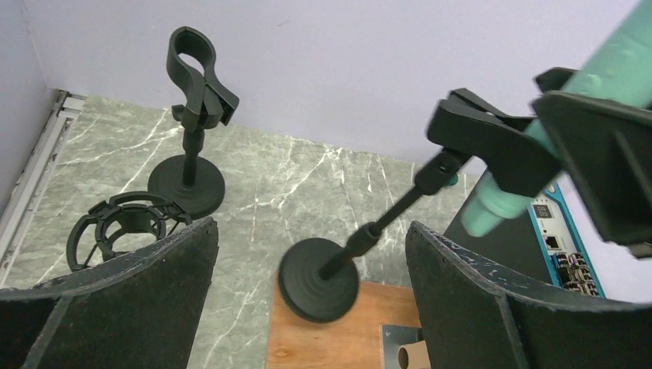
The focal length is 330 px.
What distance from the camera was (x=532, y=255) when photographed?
339 mm

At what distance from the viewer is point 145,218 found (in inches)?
11.45

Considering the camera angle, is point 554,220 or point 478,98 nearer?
point 478,98

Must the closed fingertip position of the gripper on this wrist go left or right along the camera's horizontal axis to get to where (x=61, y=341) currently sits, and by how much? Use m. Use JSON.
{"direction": "left", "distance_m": 0.043}

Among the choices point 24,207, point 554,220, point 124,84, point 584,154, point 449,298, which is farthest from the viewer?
point 124,84

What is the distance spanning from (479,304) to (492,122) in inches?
5.87

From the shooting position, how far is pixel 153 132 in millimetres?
538

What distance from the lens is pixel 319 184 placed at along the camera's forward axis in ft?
2.02

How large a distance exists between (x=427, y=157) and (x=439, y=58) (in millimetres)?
259

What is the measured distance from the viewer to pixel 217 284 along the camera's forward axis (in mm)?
459

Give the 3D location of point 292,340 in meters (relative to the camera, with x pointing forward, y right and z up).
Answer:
(0.449, -0.044, -0.208)

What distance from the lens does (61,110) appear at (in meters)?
0.52

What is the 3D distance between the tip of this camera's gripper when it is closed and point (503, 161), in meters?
0.13

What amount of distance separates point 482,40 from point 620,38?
393 millimetres

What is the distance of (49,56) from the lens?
476 millimetres

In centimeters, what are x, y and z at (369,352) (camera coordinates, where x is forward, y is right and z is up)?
(47.8, 6.4, -24.0)

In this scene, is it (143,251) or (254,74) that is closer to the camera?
(143,251)

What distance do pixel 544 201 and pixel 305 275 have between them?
30.3 centimetres

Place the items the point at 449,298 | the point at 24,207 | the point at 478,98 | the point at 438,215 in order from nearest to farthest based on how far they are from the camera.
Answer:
the point at 449,298 < the point at 478,98 < the point at 24,207 < the point at 438,215

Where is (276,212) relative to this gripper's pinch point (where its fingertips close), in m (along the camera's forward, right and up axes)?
(0.400, -0.074, -0.025)

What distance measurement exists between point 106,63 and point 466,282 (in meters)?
0.58

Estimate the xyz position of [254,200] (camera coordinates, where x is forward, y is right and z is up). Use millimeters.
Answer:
(545, -117, -22)

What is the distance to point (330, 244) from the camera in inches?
19.49

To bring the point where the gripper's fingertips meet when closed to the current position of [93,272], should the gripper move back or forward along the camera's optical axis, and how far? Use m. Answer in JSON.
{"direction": "back", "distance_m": 0.064}

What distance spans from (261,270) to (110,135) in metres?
0.31

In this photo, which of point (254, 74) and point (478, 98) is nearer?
point (478, 98)

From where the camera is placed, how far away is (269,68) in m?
0.52
